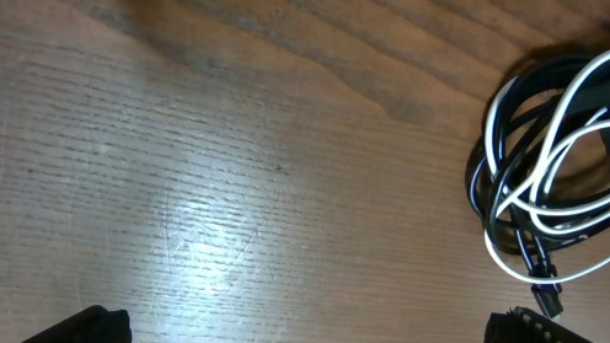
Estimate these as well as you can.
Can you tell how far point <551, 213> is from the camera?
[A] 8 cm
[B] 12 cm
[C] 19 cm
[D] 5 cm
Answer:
C
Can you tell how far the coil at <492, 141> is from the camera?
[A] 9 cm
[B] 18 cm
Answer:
B
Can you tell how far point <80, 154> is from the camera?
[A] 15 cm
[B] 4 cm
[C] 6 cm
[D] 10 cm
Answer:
A
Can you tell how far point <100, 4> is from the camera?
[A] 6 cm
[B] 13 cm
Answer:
B
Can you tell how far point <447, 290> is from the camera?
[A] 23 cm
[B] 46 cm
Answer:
A
